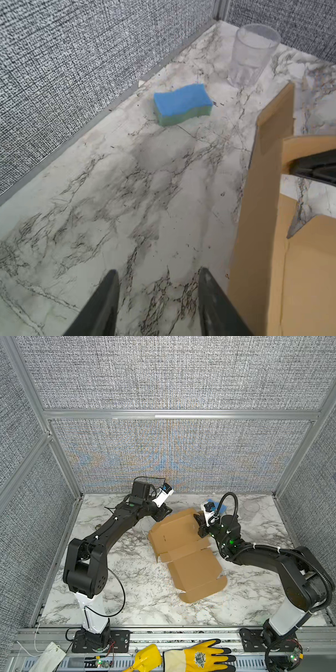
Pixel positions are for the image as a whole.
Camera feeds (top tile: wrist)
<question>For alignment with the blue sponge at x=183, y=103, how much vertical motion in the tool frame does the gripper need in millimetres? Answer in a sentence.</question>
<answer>Shift 36 millimetres up to line up.</answer>
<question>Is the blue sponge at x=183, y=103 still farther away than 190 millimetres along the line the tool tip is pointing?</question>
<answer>yes</answer>
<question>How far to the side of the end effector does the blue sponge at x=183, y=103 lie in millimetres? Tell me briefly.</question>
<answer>About 57 millimetres right, I think.</answer>
